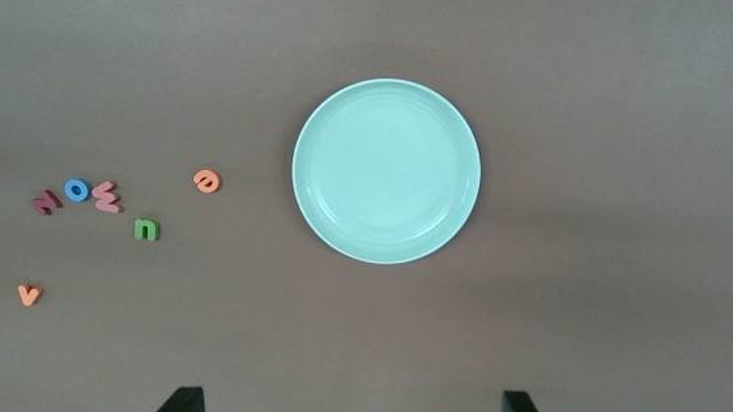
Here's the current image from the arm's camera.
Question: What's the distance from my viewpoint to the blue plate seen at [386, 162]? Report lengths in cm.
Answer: approx. 55 cm

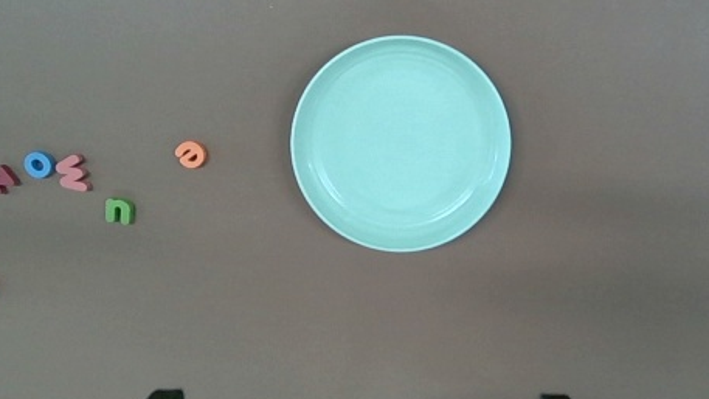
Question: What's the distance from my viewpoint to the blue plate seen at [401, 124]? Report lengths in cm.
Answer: approx. 56 cm

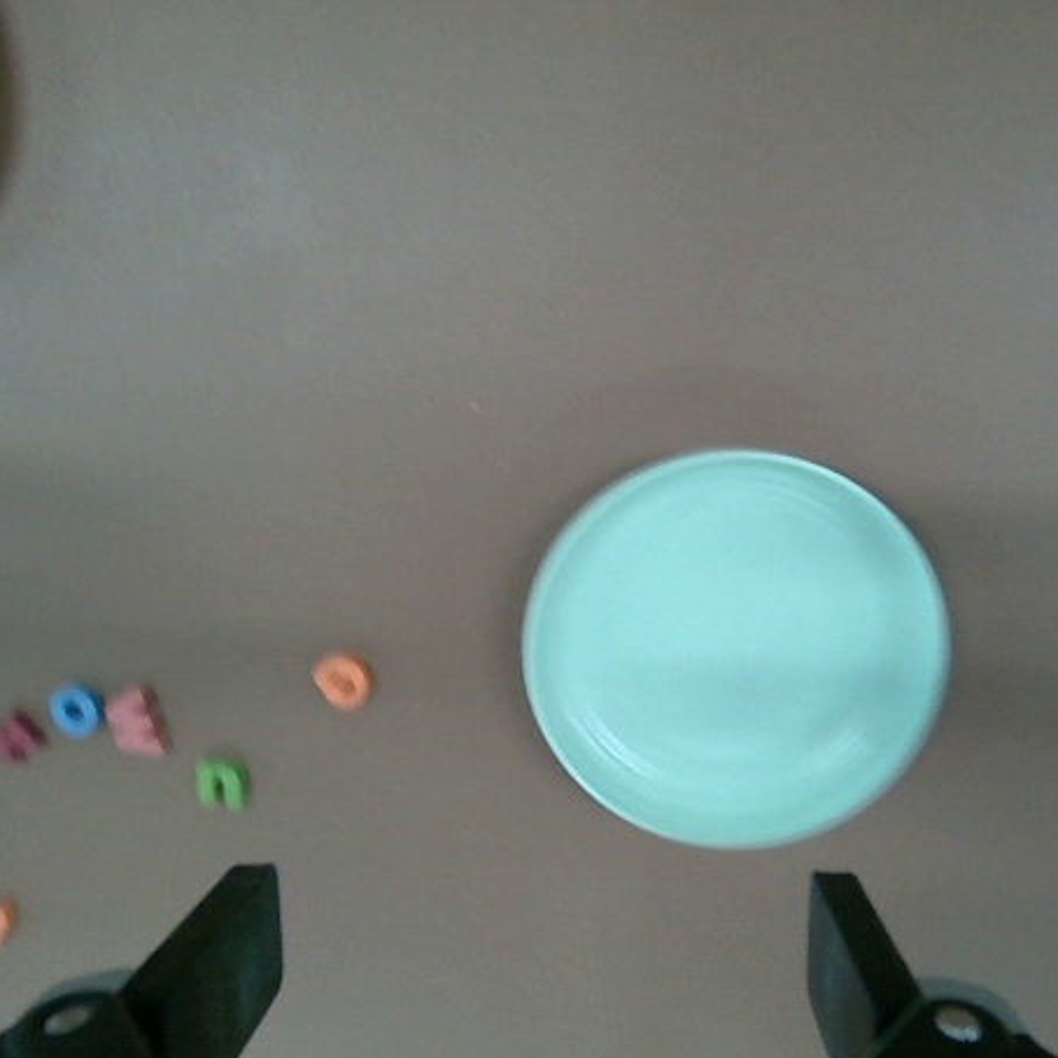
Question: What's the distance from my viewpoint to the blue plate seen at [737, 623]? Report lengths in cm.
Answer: approx. 45 cm

